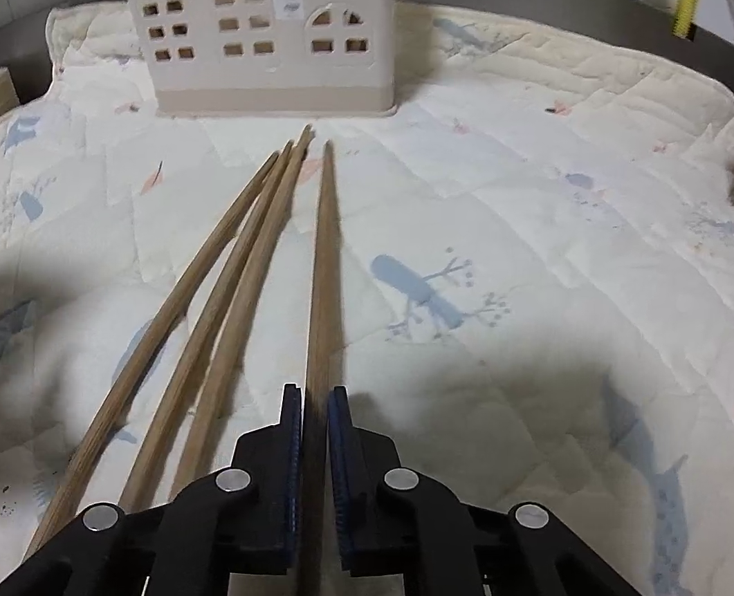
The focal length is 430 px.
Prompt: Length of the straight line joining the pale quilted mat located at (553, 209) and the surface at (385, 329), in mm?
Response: 125 millimeters

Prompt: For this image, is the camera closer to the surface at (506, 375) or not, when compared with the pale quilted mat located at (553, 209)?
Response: yes

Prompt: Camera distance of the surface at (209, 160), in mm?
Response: 243 millimeters

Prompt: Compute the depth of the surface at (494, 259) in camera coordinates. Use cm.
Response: 18.8 centimeters

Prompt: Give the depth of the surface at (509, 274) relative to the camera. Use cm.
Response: 18.2 centimeters

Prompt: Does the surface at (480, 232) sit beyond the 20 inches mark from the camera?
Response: no

